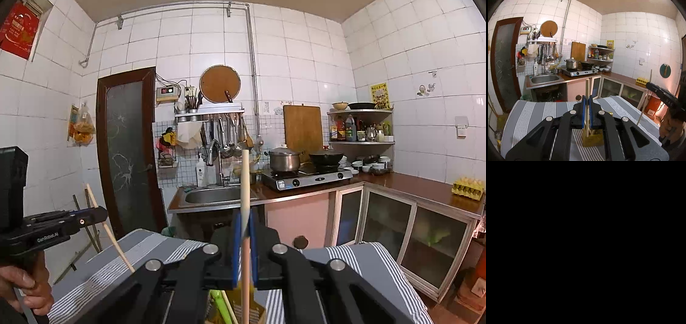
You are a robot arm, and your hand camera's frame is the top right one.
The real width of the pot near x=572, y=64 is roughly 23.1 cm.
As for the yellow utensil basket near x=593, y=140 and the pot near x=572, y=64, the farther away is the pot.
